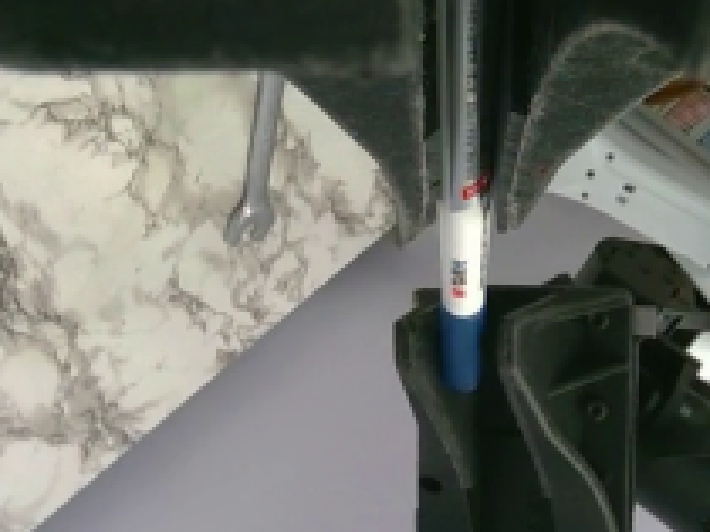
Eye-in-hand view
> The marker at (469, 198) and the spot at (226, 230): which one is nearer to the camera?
marker at (469, 198)
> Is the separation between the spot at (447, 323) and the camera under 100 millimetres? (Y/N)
N.
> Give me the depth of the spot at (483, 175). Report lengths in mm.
123
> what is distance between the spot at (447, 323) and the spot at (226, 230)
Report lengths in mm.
464
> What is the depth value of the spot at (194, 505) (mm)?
765
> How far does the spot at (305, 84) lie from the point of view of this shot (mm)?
85
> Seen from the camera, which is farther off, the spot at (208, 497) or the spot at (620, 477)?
spot at (208, 497)
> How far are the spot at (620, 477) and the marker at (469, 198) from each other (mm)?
154
